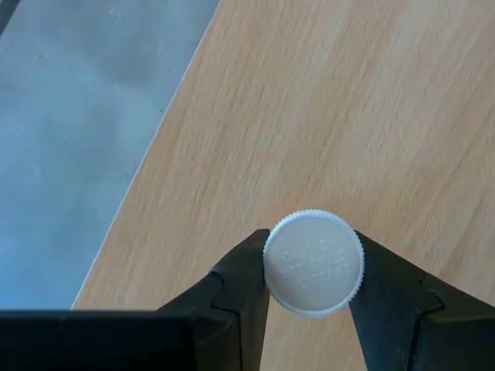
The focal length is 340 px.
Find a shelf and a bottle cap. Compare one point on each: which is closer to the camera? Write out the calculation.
Shelf: at (383, 124), depth ≈ 14.8 cm
Bottle cap: at (312, 261), depth ≈ 8.2 cm
Depths: 8.2 < 14.8
Answer: bottle cap
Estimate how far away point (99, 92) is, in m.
1.040
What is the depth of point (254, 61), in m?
0.156
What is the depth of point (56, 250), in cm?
98.5
